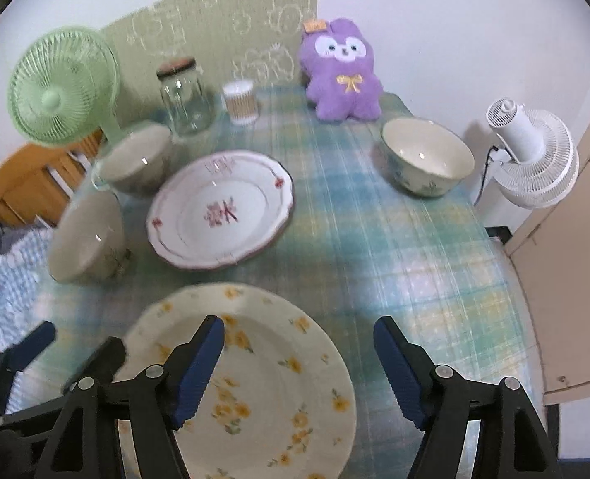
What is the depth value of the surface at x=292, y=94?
Approx. 477 millimetres

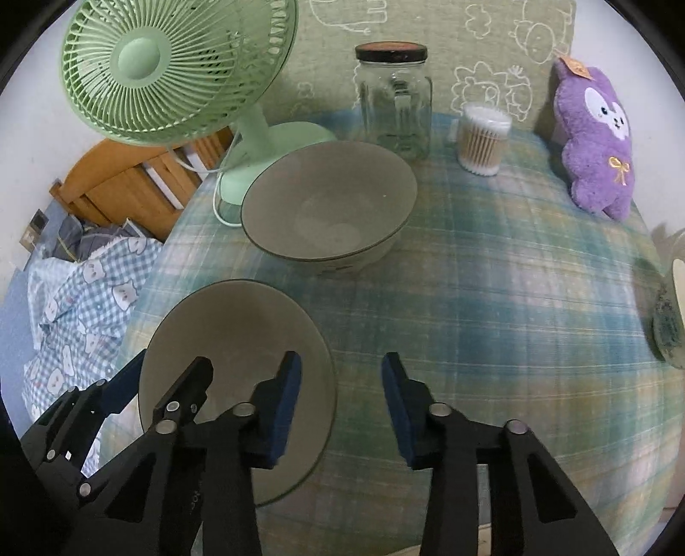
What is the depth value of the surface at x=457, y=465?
Approx. 52 millimetres

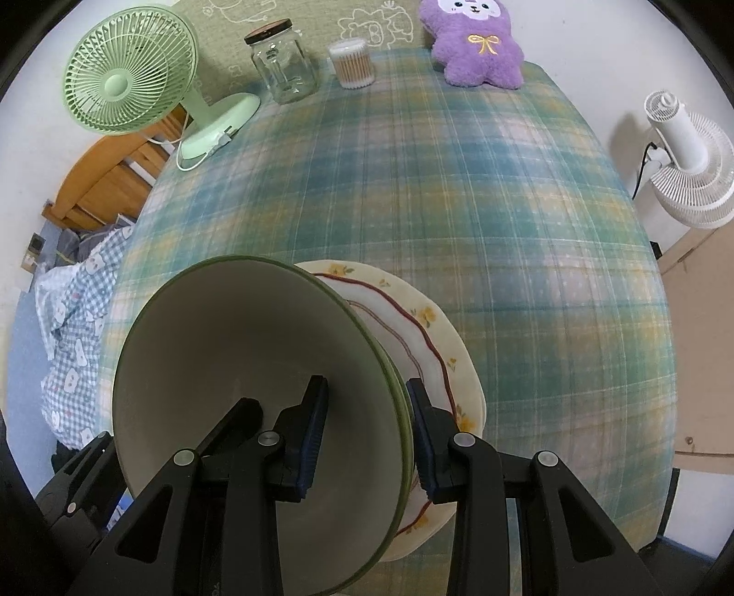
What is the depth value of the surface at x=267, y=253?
Approx. 252 millimetres

